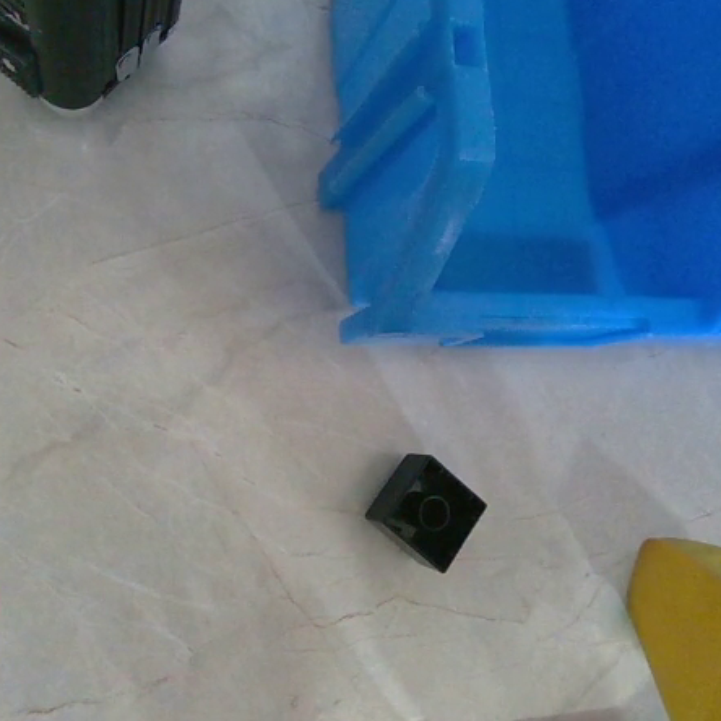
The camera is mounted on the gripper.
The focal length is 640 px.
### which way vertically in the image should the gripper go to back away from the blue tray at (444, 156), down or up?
down

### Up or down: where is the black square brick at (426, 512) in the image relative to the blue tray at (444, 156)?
down

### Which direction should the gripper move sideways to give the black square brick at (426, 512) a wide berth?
left

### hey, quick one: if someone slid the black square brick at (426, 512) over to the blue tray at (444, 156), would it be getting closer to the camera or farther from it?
closer

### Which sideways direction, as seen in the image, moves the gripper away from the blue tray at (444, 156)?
left

